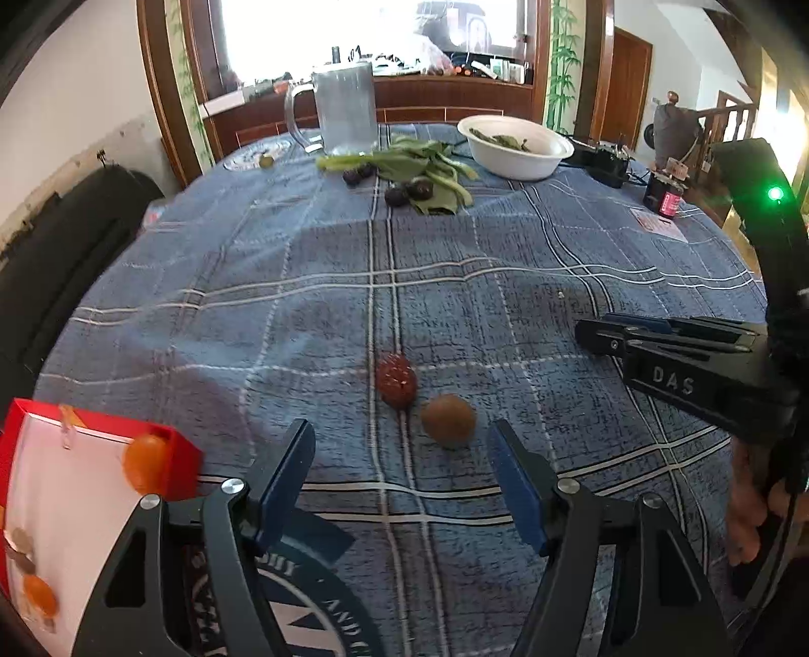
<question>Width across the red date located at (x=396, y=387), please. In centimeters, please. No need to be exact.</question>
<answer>2</answer>
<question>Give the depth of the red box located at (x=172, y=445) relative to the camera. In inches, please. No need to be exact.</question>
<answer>4</answer>
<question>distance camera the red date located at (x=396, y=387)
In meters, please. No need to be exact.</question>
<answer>0.15</answer>
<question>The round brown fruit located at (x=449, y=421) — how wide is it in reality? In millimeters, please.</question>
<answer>25</answer>
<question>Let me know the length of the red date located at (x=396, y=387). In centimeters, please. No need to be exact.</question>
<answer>3</answer>
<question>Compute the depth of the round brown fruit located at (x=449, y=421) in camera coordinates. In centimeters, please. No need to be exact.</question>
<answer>13</answer>
